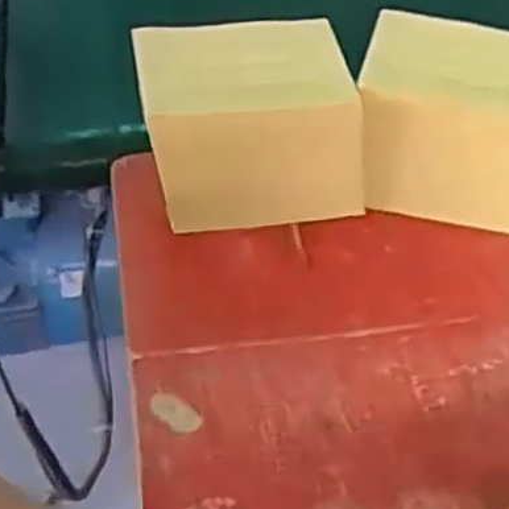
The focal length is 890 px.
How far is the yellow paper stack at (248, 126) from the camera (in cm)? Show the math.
Edge pixels: (143, 117), (363, 117)
Real size ≈ 17.7 cm
Apparent size = 363 − 143 = 220 px
Distance = focal length × real size ÷ apparent size = 890 × 17.7 ÷ 220 = 71.6 cm
